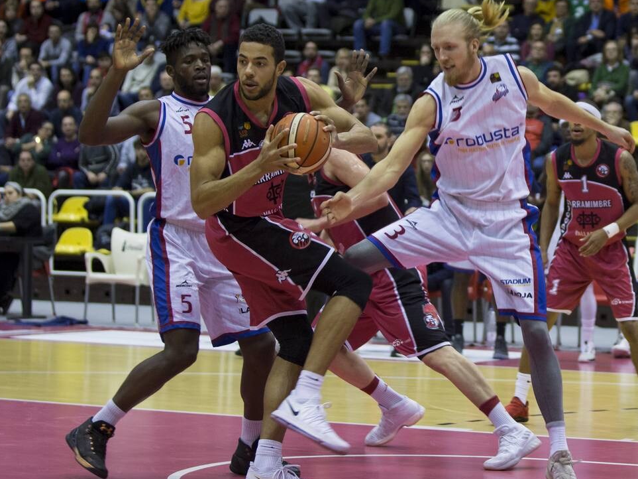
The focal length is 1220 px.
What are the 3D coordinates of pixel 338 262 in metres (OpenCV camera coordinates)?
(0.08, 0.10, 5.17)

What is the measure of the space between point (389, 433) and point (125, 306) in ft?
33.6

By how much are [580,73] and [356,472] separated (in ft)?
37.9

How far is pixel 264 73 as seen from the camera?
16.9 feet

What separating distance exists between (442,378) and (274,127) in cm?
517

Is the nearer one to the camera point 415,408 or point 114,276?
point 415,408

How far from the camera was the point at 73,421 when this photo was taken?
23.6 feet

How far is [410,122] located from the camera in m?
5.70

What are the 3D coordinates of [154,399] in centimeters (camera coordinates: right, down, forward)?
(-113, 109, 840)

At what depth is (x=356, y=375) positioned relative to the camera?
258 inches

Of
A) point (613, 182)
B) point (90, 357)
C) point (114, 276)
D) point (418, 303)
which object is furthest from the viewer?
point (114, 276)

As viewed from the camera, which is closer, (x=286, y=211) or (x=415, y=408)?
(x=415, y=408)

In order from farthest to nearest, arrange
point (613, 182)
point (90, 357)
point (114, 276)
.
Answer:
point (114, 276), point (90, 357), point (613, 182)

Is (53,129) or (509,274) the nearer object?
(509,274)

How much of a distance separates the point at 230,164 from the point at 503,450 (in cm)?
196

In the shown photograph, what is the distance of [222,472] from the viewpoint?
5684mm

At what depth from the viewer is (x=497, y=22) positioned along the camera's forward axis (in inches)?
234

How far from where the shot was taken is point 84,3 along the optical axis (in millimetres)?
22153

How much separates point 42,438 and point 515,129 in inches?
118

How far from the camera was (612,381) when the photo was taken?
9627 millimetres

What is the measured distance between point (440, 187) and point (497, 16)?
2.90 ft

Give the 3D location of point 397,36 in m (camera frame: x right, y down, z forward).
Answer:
(1.21, -3.15, 18.91)

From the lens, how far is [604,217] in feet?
27.6
